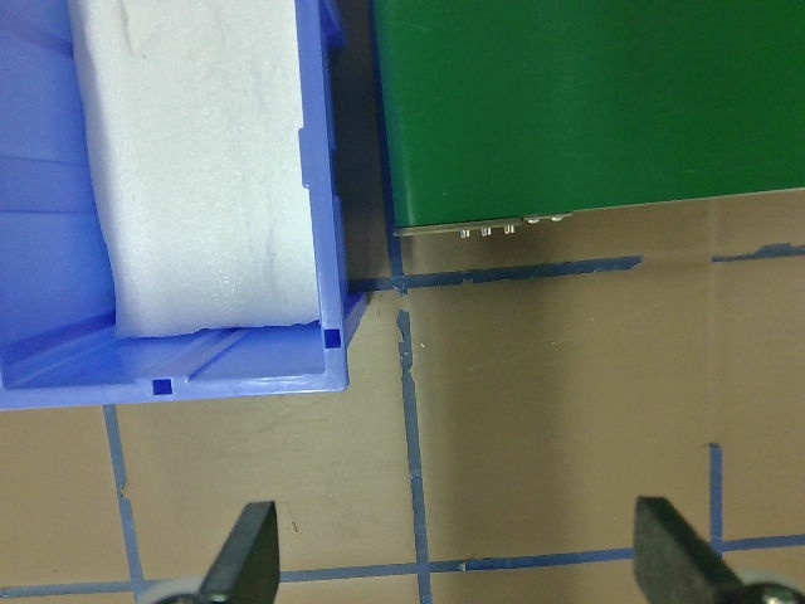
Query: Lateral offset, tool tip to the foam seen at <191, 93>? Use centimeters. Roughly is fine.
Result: left by 16
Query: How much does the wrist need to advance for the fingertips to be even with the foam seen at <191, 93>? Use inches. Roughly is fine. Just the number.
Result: 10
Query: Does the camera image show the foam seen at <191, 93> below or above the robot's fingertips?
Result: above
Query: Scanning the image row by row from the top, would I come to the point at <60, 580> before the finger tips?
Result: no
